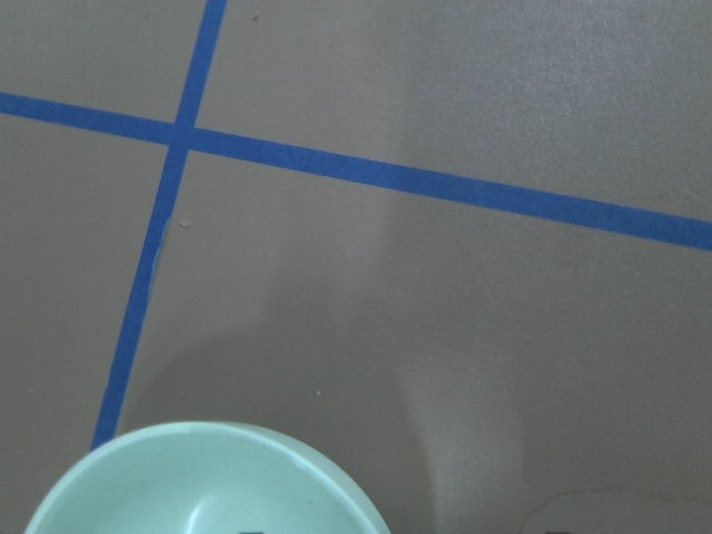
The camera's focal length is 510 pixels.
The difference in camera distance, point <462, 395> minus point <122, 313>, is -3 centimeters.
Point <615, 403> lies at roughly 18 centimeters from the camera.
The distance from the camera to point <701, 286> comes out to 18 centimeters.
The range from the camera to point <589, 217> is 19 centimeters.
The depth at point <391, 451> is 20 centimeters.
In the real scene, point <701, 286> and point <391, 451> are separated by 13 centimeters, point to point.
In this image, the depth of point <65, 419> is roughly 23 centimeters.
